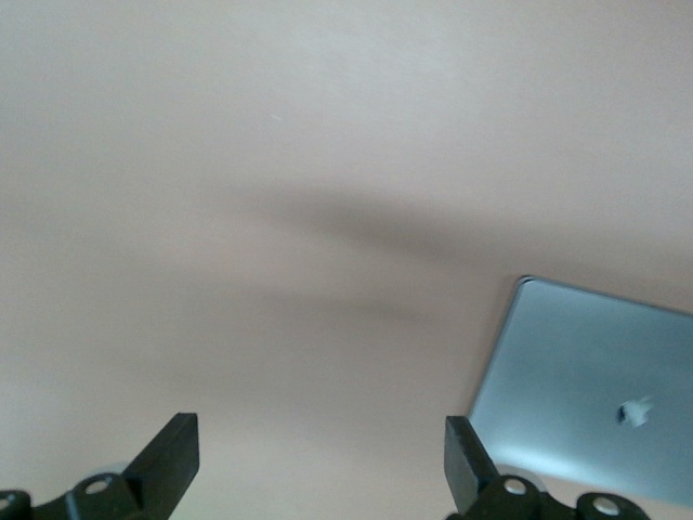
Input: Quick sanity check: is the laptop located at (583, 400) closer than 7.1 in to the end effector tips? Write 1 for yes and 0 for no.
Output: 0
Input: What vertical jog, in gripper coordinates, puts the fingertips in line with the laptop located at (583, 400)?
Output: down: 3.9 in
